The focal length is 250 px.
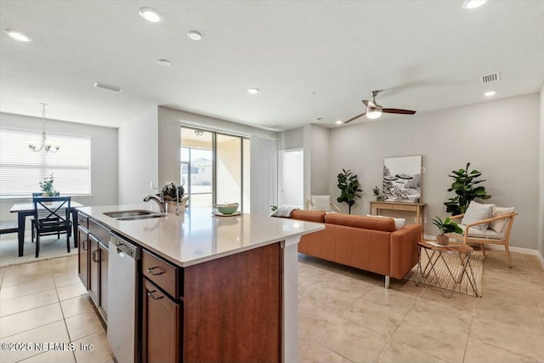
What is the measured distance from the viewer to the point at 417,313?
7.68 feet

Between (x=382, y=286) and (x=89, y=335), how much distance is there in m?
2.97

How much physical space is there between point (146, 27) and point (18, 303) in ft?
10.1

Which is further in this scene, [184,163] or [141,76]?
[184,163]

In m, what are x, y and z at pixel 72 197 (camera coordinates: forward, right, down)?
(5.96, -4.84, 0.39)

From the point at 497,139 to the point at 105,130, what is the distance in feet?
28.7

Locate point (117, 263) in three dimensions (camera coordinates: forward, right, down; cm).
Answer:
(165, -104, 56)

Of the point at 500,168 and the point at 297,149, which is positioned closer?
the point at 500,168

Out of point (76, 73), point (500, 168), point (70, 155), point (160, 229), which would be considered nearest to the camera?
point (160, 229)

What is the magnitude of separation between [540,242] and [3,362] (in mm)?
6651

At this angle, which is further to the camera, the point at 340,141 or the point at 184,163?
the point at 340,141

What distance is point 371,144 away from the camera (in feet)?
20.1

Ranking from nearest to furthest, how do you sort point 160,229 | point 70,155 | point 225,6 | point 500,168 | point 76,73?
1. point 160,229
2. point 225,6
3. point 76,73
4. point 500,168
5. point 70,155

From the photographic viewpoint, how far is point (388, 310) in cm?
239

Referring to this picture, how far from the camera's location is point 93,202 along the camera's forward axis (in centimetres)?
627

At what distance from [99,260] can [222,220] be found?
110 centimetres

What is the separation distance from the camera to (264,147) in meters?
6.80

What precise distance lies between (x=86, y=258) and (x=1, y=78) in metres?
3.05

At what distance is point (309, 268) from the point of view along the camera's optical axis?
139 inches

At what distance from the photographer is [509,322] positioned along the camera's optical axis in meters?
2.18

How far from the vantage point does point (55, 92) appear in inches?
155

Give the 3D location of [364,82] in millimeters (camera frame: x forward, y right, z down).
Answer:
(3621, 1360, -1454)

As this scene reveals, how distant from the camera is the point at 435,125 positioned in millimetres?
5184
